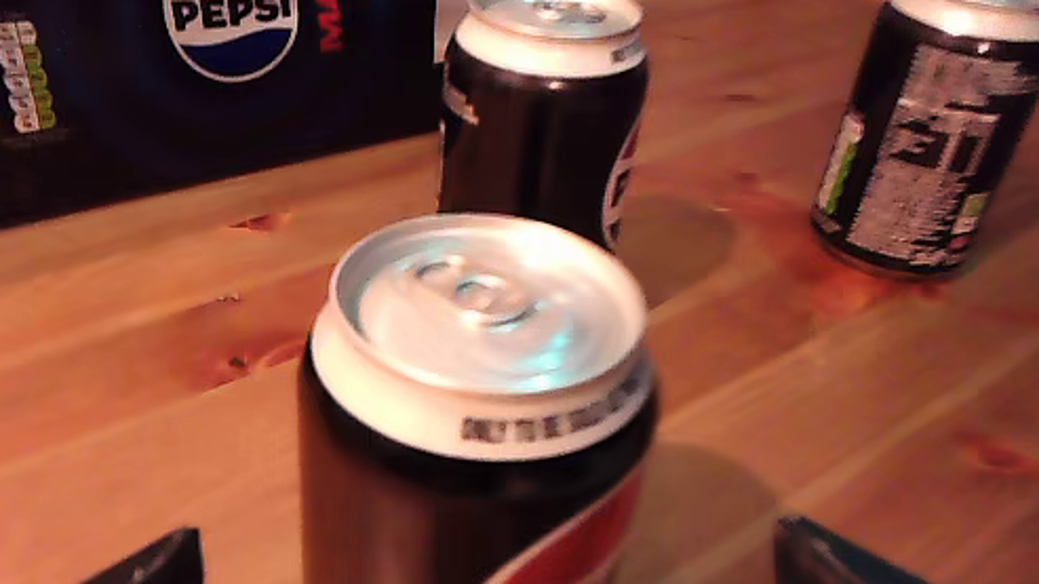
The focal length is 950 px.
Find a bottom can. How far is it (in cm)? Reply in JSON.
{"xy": [477, 403], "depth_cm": 14.5}
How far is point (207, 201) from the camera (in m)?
0.41
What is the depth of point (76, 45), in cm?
36.1
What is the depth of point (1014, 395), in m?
0.34
